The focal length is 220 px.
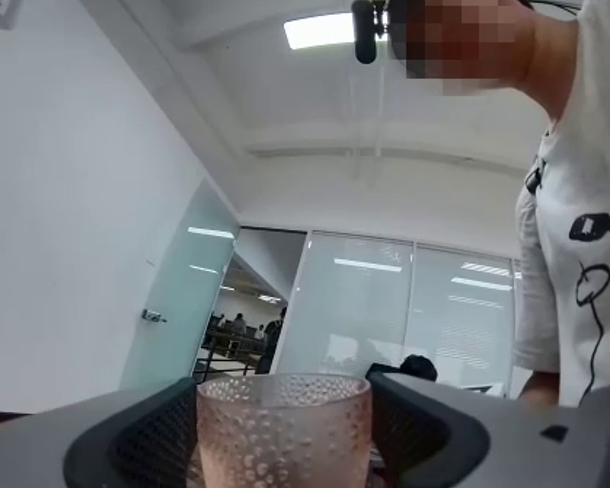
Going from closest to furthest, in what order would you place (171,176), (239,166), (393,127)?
(171,176), (393,127), (239,166)

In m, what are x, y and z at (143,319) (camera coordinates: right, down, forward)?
(-1.332, 0.604, 1.456)

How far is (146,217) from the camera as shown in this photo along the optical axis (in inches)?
58.52

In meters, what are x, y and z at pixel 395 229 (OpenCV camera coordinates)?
(0.981, -0.169, 2.348)

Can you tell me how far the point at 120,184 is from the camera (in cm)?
124.6

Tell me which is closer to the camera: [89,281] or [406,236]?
[89,281]

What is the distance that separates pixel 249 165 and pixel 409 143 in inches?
83.11

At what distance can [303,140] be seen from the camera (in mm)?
2704

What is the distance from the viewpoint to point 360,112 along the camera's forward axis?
2353 mm

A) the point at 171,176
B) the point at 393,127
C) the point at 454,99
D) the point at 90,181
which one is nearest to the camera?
the point at 90,181

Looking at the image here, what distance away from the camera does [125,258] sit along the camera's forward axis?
4.338 ft

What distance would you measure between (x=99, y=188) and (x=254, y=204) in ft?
6.11

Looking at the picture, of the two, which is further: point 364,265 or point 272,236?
point 272,236

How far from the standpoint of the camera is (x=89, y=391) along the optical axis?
92.2 centimetres

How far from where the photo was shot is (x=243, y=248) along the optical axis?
10.166 ft

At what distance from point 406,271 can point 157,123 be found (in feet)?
8.62

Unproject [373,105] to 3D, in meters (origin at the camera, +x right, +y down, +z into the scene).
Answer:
(0.768, -1.529, 2.239)

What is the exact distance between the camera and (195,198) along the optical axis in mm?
1994

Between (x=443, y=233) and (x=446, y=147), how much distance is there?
3.432ft

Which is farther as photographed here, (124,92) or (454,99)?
(454,99)

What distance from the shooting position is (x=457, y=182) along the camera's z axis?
2.46 m

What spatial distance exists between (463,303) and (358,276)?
108.7 cm

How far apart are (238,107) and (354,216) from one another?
6.510 ft
